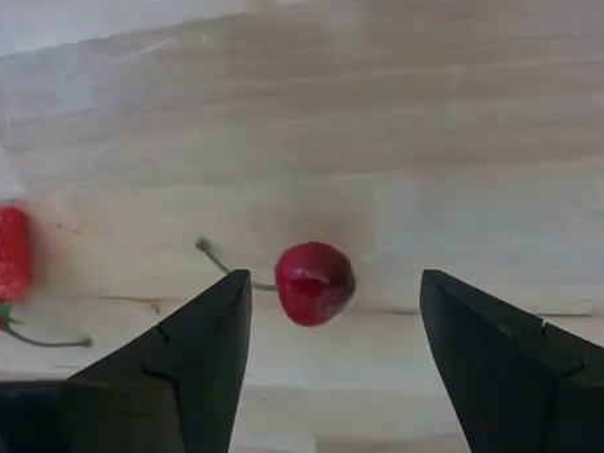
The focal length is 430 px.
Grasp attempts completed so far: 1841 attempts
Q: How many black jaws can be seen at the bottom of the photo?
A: Two
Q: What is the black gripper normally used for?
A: Grasping and moving objects
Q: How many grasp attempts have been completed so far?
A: 1841 grasp attempts have been completed so far.
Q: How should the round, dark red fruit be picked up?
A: Gently, without squeezing hard
